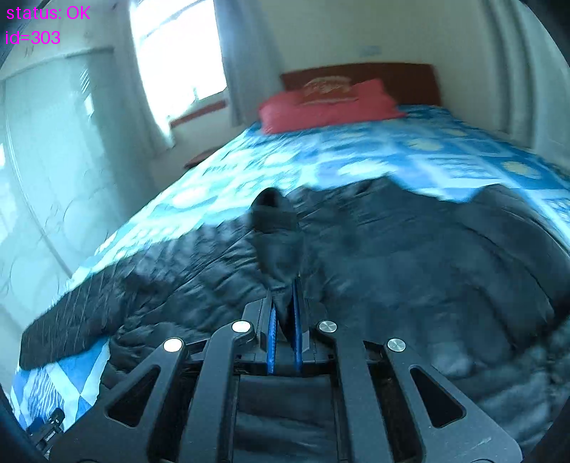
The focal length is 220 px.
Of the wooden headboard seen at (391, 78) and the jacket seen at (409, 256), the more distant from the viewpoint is the wooden headboard.
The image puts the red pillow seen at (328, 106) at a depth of 1055 mm.
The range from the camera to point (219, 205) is 516 mm.
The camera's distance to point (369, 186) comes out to 376 mm.
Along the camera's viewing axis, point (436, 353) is 136 mm out.
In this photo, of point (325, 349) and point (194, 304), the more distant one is point (194, 304).
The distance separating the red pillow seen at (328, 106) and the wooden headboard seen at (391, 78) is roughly 633 mm.
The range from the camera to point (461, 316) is 152 mm.
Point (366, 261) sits 250 mm from the camera.
